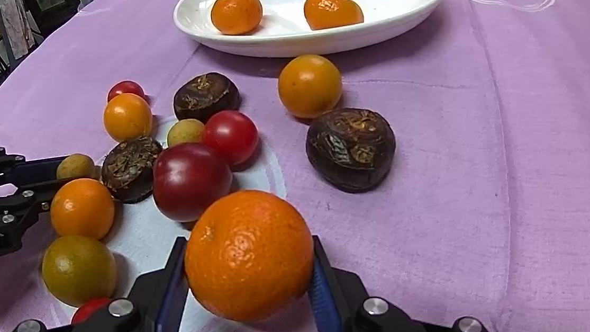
Q1. Scanning this photo from top to bottom, which do you reach first, the small fruit seen at column 308, row 81 or the small red tomato seen at column 232, row 134?
A1. the small fruit

Q2. A scan reads the image's pixels row by row starting from the top. Which does it reach first, the small fruit seen at column 308, row 81 or the small red tomato seen at column 232, row 134?
A2. the small fruit

